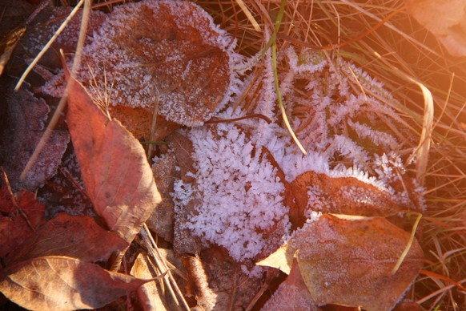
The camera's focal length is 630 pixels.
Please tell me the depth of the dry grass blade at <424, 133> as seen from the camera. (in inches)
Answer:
around 8.4 in
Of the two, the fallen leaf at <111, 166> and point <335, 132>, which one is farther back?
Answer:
point <335, 132>
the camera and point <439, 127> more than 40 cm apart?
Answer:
nope
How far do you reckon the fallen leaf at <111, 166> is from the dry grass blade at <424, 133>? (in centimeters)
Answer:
around 10.4 cm
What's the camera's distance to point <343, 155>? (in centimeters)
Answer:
around 22.5 cm
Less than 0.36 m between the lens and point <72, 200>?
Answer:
yep
